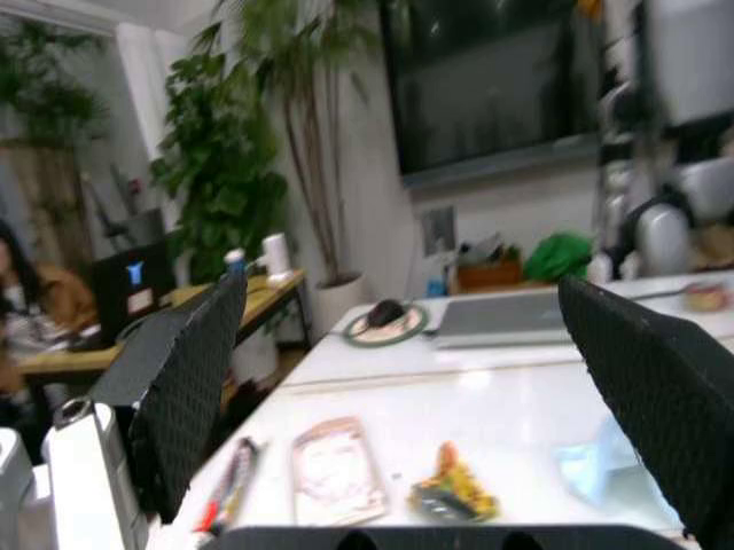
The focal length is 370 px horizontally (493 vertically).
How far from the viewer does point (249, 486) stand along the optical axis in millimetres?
518

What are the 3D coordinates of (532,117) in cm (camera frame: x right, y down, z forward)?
(95.5, -68.4, 212.9)

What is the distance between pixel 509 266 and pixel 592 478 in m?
1.865

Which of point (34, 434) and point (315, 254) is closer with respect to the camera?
point (34, 434)

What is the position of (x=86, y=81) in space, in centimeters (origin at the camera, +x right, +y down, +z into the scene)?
(-237.8, -123.5, 311.2)

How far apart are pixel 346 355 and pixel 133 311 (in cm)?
113.5

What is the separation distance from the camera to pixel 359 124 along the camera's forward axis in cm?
263.4

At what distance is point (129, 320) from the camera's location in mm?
1480

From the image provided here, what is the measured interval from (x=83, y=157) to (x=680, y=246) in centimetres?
386.9

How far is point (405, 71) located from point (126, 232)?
92.53 inches

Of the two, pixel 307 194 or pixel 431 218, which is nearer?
pixel 431 218

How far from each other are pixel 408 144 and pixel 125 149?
8.190ft

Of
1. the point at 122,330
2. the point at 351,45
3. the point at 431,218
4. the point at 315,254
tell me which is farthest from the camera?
the point at 315,254

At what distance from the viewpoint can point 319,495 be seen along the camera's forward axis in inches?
18.59

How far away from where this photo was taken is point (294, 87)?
2.562m

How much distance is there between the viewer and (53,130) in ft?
9.568

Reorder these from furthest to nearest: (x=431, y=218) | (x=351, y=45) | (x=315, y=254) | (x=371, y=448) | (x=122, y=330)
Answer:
(x=315, y=254) > (x=351, y=45) > (x=431, y=218) > (x=122, y=330) > (x=371, y=448)

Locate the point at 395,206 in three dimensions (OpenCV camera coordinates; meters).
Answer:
(0.207, -0.375, 2.681)

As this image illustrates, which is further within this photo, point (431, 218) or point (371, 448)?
point (431, 218)

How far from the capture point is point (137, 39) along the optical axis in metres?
2.630

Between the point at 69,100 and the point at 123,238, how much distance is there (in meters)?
0.945

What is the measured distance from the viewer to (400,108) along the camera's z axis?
94.45 inches

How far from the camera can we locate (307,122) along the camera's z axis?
2520 millimetres
